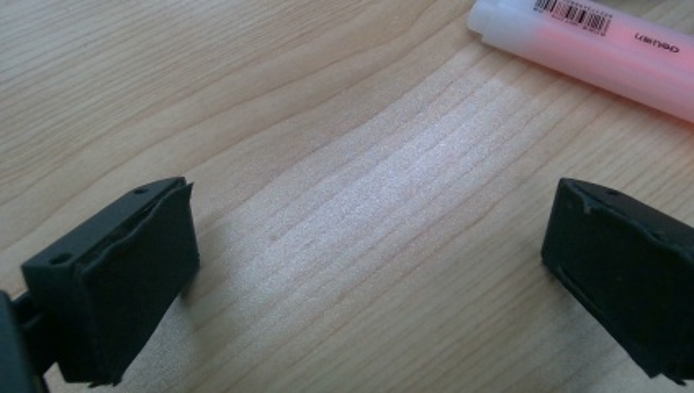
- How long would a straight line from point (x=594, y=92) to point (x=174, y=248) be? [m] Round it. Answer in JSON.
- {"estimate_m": 0.13}
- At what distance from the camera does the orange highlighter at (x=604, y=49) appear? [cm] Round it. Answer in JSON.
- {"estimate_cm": 11}
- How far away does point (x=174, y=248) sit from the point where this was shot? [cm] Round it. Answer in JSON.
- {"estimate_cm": 7}
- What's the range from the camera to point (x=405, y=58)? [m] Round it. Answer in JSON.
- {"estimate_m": 0.12}
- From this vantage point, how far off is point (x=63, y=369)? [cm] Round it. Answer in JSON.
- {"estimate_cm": 6}
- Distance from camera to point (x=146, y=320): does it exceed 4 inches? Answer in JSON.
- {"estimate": false}
